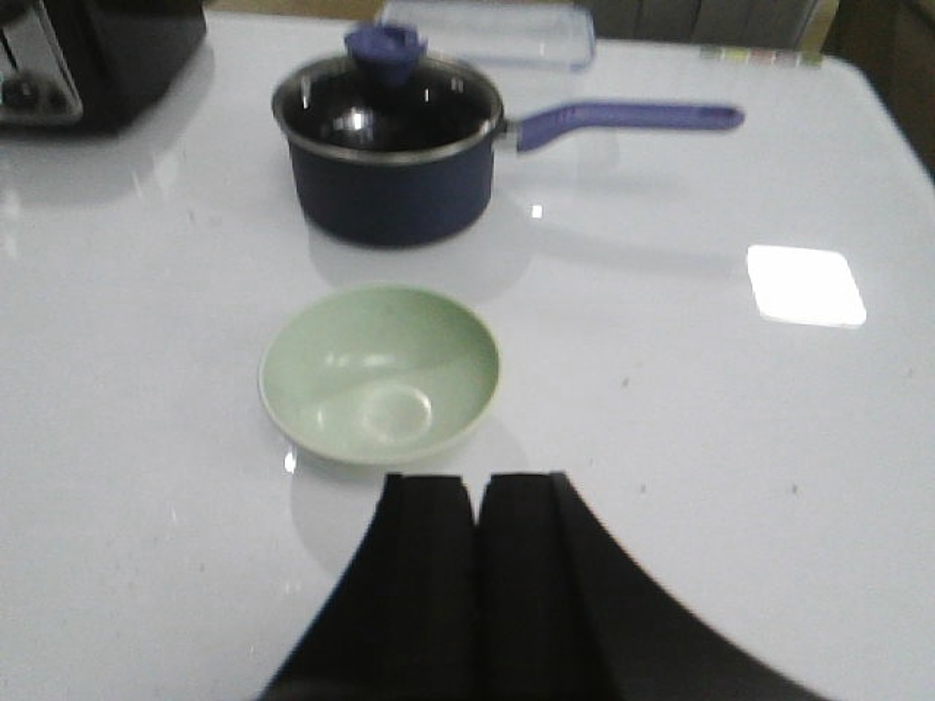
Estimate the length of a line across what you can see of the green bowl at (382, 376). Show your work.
True span: about 13.4 cm
Opposite edges: (259, 375), (497, 375)
Apparent span = 497 - 259 = 238 px
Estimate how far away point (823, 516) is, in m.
0.408
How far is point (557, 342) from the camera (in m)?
0.494
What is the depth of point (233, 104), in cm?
70.0
